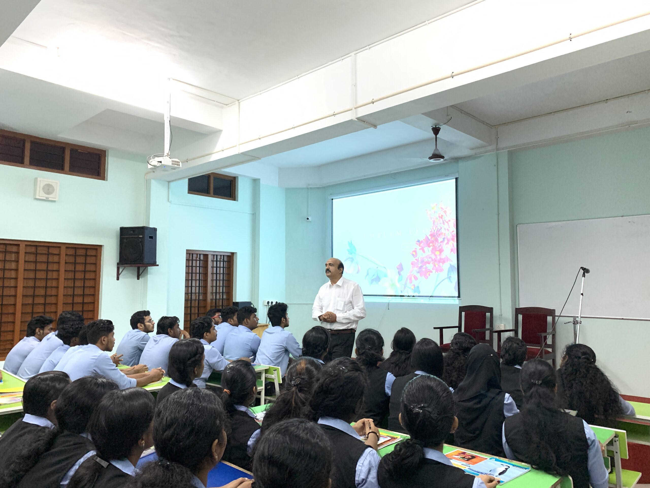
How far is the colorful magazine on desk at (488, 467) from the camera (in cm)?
194.9
